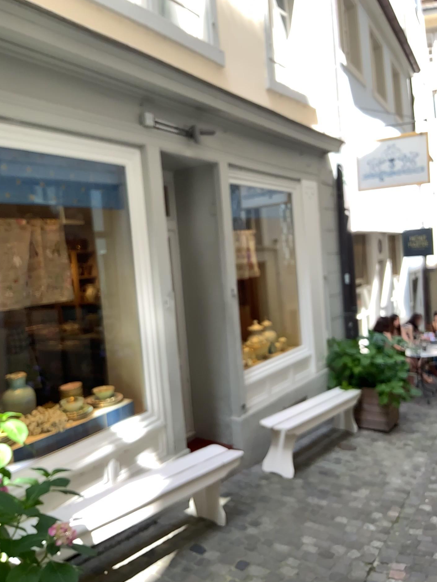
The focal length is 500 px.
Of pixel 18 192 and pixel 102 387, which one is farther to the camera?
pixel 102 387

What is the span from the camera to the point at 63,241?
352 centimetres

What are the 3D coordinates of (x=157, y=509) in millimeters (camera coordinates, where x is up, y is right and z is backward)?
(-1233, -341, -2843)

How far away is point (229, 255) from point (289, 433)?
1661 mm

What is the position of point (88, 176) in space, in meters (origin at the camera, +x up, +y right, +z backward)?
(0.77, -0.87, -3.37)

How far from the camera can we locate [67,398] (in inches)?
138

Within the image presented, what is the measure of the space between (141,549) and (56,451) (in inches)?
30.7

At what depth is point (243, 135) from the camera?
186 inches

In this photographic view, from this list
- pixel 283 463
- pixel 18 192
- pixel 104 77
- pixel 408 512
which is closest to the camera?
pixel 18 192

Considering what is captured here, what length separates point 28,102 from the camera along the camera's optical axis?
9.05ft

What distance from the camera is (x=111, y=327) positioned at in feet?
12.6

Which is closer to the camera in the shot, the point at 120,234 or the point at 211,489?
the point at 211,489

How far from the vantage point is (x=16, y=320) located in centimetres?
325

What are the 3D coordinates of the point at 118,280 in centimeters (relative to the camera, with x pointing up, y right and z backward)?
(8, -75, -376)

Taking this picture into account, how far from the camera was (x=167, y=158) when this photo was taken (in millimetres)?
3919

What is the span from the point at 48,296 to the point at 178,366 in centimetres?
156

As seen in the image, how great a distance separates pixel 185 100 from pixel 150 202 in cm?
86

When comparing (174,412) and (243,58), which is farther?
(243,58)

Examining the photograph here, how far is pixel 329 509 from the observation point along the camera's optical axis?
12.0 feet

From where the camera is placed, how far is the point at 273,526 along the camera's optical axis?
3.39 meters

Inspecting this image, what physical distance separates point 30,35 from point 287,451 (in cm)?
358

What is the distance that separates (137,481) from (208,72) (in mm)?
3138

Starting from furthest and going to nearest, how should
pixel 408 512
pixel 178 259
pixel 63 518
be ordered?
pixel 178 259
pixel 408 512
pixel 63 518
